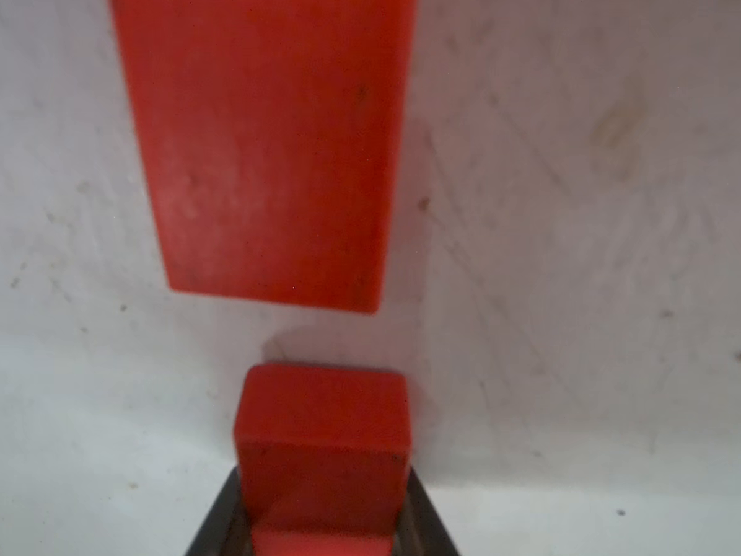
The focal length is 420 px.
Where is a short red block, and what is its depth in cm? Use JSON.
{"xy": [316, 551], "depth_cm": 8.6}
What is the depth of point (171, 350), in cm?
8.5
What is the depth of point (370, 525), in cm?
8.0
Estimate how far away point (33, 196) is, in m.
0.070
